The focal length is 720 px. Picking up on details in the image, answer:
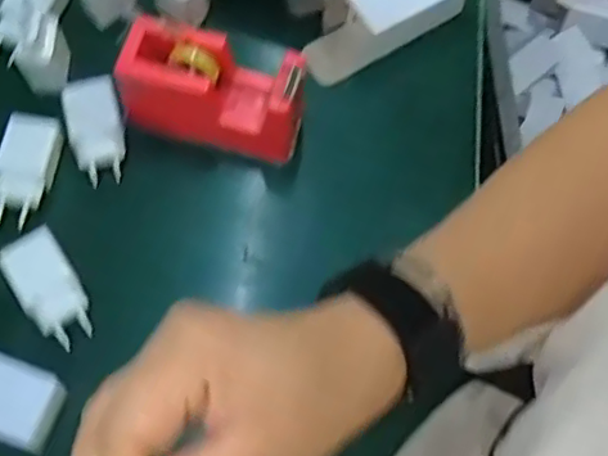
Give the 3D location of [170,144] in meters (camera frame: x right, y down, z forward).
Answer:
(-0.102, -0.064, 0.543)

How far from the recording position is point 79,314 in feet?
1.600

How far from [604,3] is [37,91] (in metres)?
0.731

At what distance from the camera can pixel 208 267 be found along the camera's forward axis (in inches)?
20.74

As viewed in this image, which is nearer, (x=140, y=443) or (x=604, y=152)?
(x=140, y=443)

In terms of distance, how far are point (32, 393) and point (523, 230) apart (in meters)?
0.321

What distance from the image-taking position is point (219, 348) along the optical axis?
0.781ft

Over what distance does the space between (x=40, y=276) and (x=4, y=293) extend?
2.9 cm

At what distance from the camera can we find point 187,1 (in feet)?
1.803

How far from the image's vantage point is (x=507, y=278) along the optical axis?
0.302 m

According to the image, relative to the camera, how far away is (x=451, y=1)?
0.568 metres

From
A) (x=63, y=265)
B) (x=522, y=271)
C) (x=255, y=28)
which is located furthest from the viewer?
(x=255, y=28)

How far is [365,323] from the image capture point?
0.873 ft

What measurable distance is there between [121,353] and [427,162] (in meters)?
0.272

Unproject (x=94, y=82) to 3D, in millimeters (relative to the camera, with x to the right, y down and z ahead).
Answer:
(-161, -112, 540)

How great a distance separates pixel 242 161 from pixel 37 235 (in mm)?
160

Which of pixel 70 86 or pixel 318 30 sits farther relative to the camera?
pixel 318 30

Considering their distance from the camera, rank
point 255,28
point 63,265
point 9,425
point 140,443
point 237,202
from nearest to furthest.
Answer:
point 140,443, point 9,425, point 63,265, point 237,202, point 255,28

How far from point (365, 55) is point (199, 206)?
179 mm

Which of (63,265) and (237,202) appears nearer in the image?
(63,265)

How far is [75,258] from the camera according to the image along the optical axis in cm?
50.1

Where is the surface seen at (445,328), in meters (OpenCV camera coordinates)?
(0.052, 0.037, 0.272)

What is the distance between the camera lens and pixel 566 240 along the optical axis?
11.96 inches
